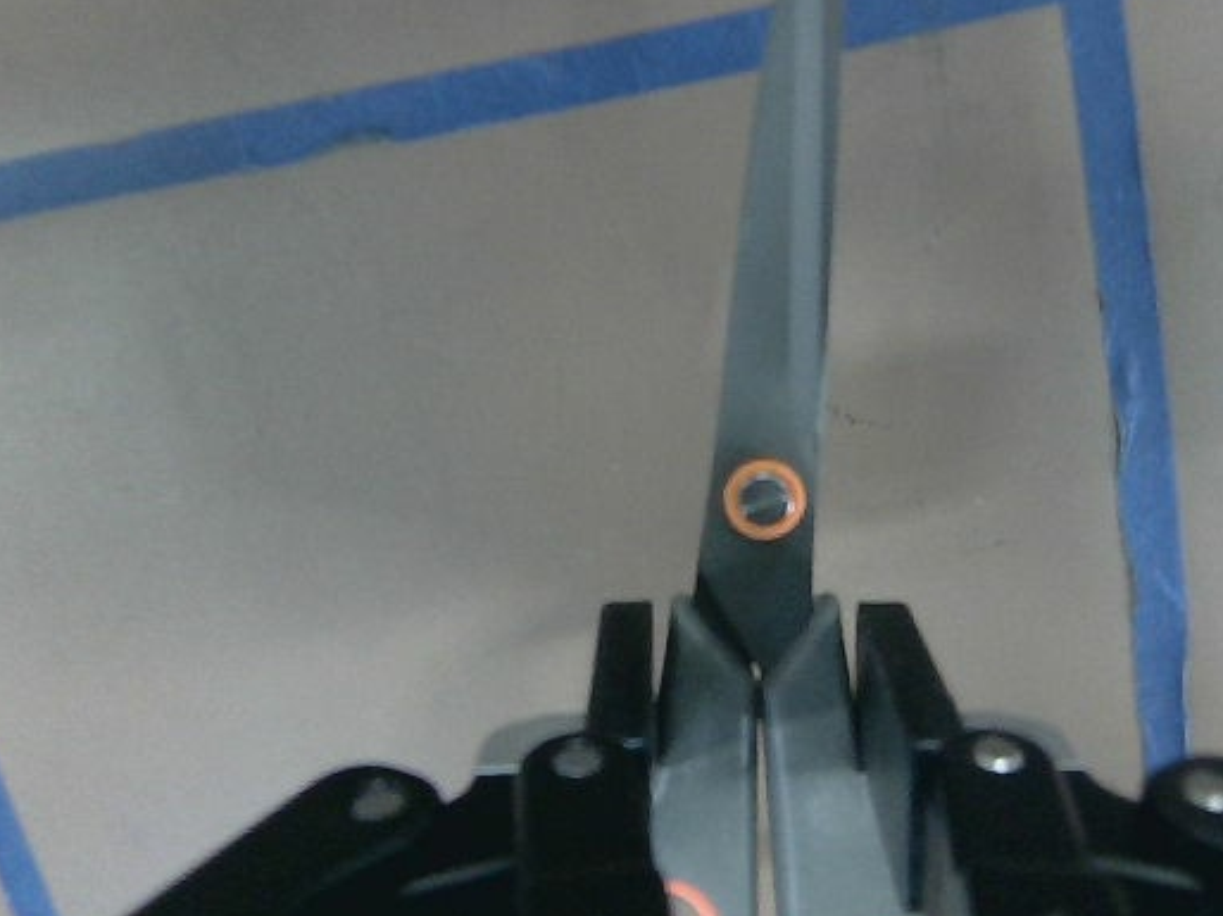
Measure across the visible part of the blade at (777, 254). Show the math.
Real size ≈ 1.2 cm
Endpoints: (739, 252), (829, 258)
Apparent size = √((829 - 739)² + (258 - 252)²) = 90 px
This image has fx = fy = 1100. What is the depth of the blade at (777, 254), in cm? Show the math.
Distance = focal length × real size / apparent size = 1100 × 1.2 / 90 = 14.7 cm
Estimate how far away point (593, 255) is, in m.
0.20
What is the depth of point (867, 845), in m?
0.14
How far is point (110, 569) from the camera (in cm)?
22.0
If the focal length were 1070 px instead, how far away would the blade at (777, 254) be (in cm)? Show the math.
Distance = focal length × real size / apparent size = 1070 × 1.2 / 90 = 14.3 cm
